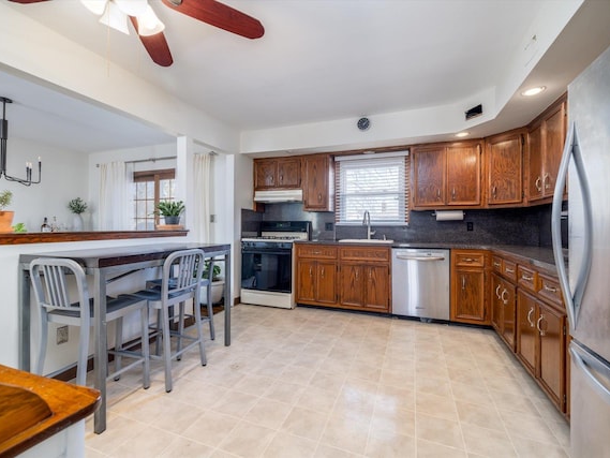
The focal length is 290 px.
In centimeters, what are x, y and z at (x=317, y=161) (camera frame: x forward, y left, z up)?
(414, -18, 96)

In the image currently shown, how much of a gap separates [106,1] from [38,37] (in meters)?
0.89

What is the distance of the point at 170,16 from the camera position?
186 cm

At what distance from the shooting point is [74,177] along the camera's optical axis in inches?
206

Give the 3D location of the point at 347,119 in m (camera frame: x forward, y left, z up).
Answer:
(3.70, -0.54, 1.38)

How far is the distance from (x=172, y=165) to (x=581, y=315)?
5.28m

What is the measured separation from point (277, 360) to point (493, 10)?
9.55 feet

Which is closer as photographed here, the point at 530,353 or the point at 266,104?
the point at 530,353

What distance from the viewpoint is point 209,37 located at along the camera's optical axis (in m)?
2.08

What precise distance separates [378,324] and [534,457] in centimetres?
192

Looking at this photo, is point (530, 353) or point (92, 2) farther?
point (530, 353)

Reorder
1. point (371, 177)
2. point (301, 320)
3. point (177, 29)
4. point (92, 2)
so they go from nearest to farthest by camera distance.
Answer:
point (92, 2)
point (177, 29)
point (301, 320)
point (371, 177)

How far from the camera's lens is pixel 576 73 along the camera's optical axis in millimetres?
1972

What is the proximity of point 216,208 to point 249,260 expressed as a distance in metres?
0.95

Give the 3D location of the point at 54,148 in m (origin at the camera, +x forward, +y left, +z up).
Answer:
(4.96, 4.34, 1.39)

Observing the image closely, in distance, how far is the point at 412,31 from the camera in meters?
2.06

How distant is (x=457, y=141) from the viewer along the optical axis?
11.5 feet

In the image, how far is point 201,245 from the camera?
2.72 meters

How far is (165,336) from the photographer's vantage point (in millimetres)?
1994

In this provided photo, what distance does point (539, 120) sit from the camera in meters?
2.76

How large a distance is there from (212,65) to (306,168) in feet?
6.45

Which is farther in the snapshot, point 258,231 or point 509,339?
point 258,231

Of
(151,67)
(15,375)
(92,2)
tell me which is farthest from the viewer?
(151,67)
